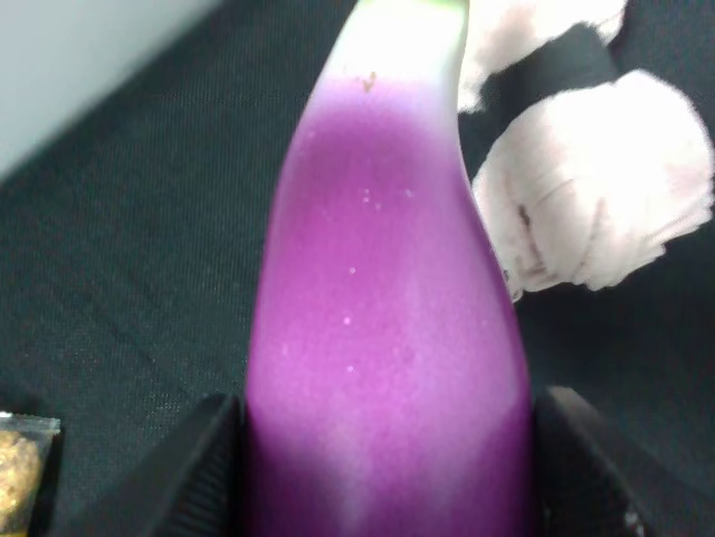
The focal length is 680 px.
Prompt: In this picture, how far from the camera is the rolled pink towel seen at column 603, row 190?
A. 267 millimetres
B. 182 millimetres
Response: A. 267 millimetres

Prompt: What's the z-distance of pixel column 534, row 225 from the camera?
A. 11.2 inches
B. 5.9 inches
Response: A. 11.2 inches

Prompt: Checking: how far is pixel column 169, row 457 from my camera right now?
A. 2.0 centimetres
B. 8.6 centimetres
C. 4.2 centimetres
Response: B. 8.6 centimetres

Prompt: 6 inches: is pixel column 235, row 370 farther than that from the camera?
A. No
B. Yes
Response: B. Yes

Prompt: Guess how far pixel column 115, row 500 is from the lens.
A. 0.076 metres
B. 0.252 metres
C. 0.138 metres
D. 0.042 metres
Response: A. 0.076 metres

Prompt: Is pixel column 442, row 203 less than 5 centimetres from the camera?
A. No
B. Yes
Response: A. No

